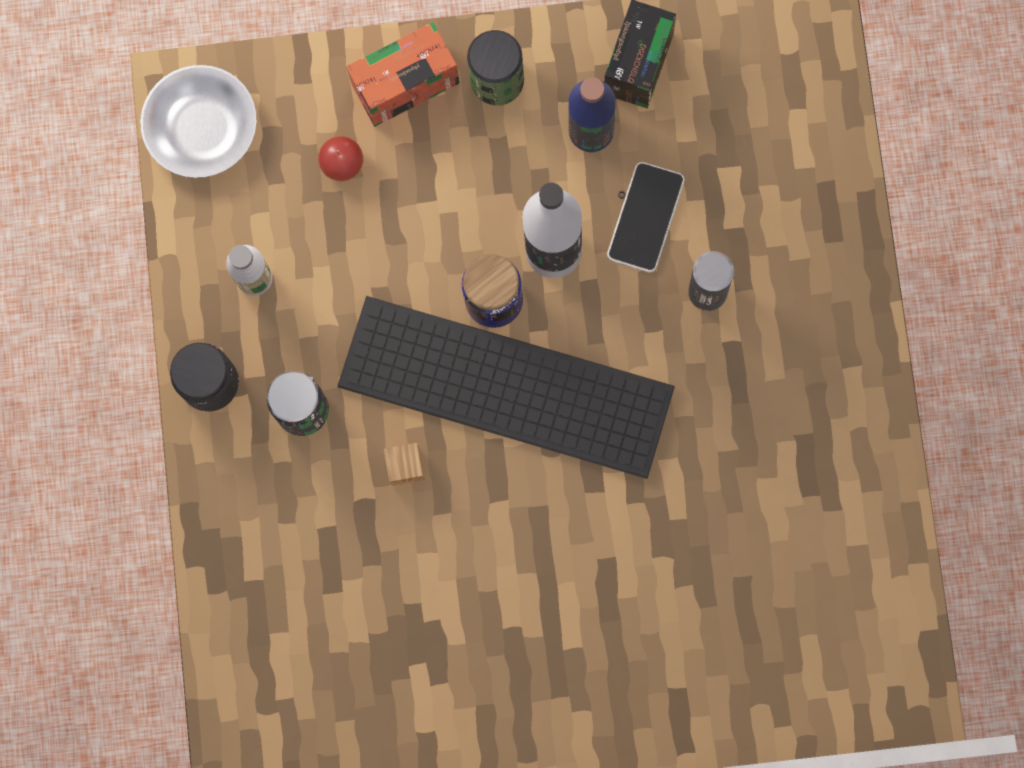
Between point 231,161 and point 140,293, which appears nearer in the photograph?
point 231,161

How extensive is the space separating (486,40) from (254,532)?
2.380 feet

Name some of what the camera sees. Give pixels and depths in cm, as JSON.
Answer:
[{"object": "box", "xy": [640, 53], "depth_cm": 305.4}, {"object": "bottle", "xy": [552, 231], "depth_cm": 288.2}]

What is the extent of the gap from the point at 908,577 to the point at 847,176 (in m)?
0.551

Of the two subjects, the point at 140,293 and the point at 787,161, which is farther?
the point at 140,293

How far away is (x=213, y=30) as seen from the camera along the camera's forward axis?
3.842m

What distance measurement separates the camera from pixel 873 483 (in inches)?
119.30

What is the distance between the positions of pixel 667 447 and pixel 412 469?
0.343 metres

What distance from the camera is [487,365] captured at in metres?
3.059

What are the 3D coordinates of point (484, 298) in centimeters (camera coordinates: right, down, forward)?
(-3.6, -11.1, 296.7)

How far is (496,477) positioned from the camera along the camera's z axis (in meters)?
3.046

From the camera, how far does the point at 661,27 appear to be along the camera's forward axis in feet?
10.038

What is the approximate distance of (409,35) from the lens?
3070 millimetres

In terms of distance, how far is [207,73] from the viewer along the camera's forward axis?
313.0 cm

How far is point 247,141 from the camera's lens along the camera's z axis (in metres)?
3.110

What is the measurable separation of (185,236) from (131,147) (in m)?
0.745

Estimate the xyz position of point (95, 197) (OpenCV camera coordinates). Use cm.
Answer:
(-69.4, -31.1, 379.7)
